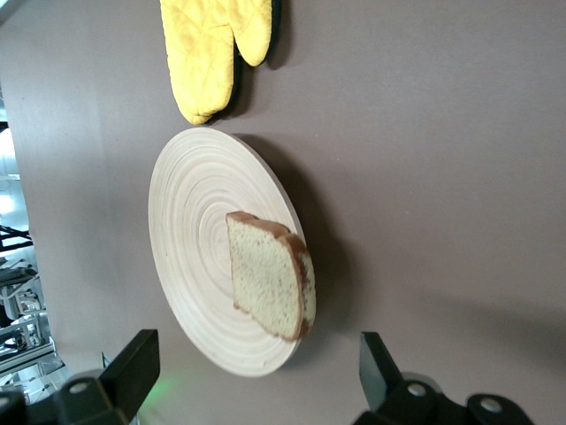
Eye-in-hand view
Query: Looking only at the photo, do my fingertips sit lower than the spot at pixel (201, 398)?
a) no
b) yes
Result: a
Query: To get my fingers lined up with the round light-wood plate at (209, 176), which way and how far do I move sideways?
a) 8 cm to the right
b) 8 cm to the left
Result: b
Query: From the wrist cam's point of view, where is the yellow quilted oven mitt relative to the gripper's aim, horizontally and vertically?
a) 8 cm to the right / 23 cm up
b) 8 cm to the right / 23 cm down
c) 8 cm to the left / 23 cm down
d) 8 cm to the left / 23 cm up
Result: d
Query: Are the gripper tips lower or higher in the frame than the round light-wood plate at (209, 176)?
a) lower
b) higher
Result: a
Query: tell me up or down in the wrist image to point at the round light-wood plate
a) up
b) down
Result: a
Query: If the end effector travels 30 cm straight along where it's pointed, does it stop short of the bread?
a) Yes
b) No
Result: b
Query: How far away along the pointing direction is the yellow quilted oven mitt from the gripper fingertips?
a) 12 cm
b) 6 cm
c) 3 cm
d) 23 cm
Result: d
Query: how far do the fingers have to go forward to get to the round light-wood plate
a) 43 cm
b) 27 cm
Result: b
